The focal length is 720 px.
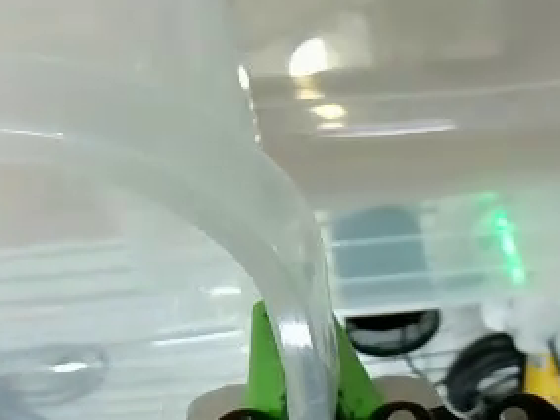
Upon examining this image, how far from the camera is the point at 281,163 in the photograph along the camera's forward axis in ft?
1.257

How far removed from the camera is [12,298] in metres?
0.255

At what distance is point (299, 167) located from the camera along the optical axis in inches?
15.16

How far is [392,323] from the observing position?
0.572 m

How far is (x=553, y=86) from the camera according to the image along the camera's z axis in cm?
35.8

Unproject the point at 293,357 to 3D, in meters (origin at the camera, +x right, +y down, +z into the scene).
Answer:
(0.002, 0.025, 0.120)

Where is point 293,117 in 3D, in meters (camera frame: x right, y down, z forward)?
(0.007, -0.047, 0.365)

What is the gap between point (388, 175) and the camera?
0.393 meters

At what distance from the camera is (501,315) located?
650 millimetres

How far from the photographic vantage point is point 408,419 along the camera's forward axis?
0.371ft

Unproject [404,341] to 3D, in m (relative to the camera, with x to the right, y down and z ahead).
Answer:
(0.103, 0.109, 0.583)

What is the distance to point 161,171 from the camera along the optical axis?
106 millimetres
